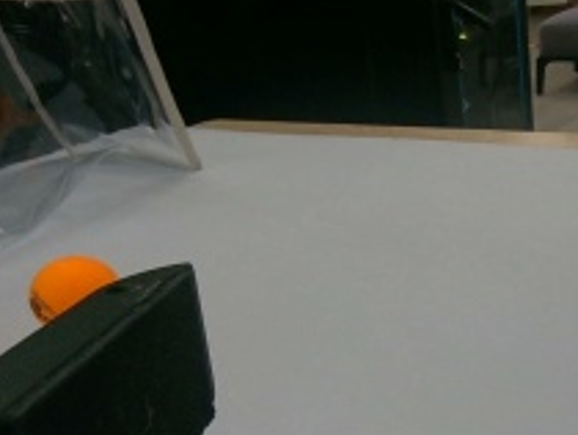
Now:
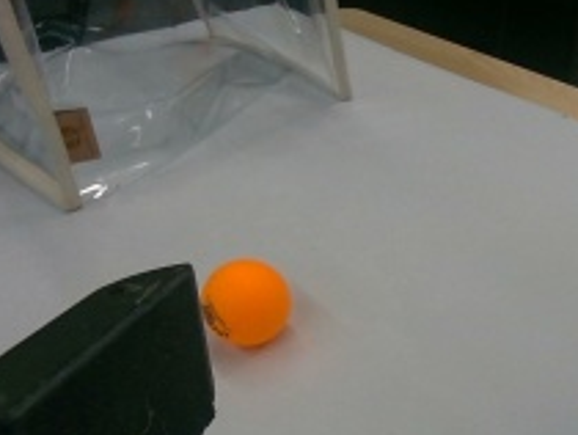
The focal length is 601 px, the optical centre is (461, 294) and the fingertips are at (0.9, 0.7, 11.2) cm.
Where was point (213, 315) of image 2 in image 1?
[45, 307]
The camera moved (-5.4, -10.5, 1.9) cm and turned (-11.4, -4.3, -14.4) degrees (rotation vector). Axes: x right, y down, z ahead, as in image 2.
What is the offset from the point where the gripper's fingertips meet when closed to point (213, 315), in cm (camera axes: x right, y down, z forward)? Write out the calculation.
Same point in image 1: (45, 307)
Lens distortion: small
With the camera's turn undone = (45, 307) rotated by (11.4, 4.3, 14.4) degrees = (121, 92)
Parallax in y = 92 - 315 = -223 px
Pixels from centre = 92 - 294 = -202 px
Depth = (focal length · move down - pixels from centre · move ahead) / parallax = (601 · (-10.5) - (-202) · 1.9) / (-223) = (-6310.5 - (-383.8)) / (-223) = -5926.7 / (-223) = 26.6 cm
Right of the camera = (x - centre x) · depth / focal length = (213 - 461) · 26.6 / 601 = -11.0 cm
Down from the camera = (y - centre y) · depth / focal length = (315 - 294) · 26.6 / 601 = 0.9 cm
Offset = (right, down, depth) - fingertips = (-11.0, 0.9, 26.6) - (0.9, 0.7, 11.2) = (-11.9, 0.2, 15.4) cm
Between the fingers? no
